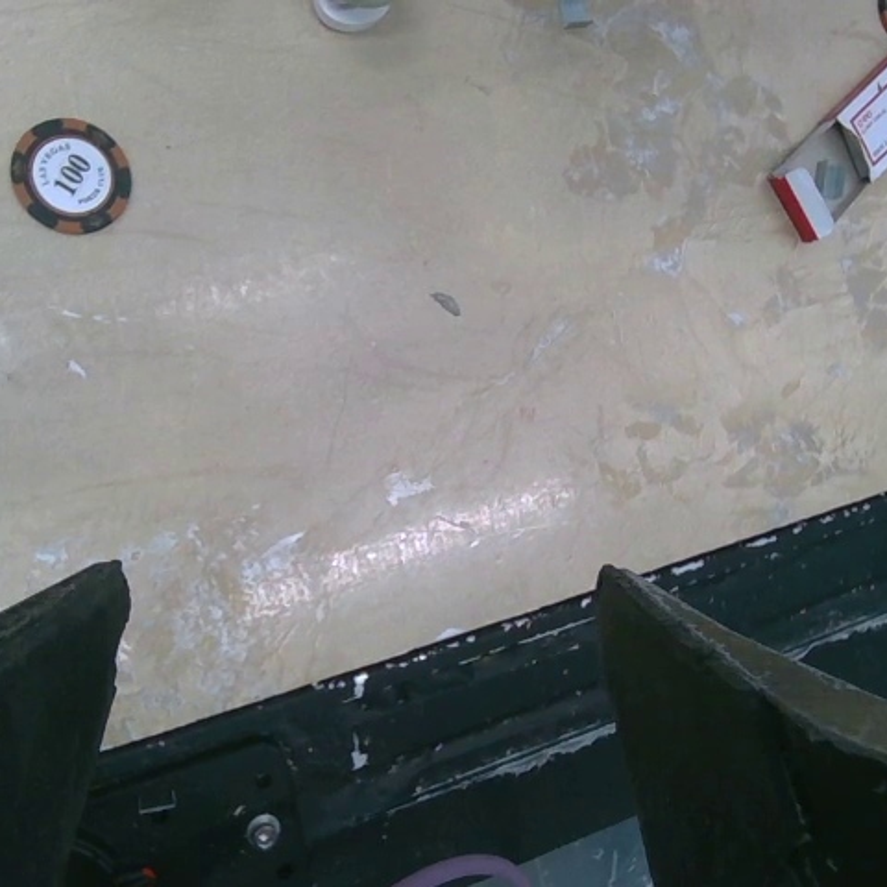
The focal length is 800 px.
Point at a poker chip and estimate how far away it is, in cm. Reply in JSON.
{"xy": [67, 157], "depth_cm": 27.9}
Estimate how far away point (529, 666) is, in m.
0.355
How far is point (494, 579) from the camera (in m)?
0.350
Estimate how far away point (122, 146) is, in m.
0.286
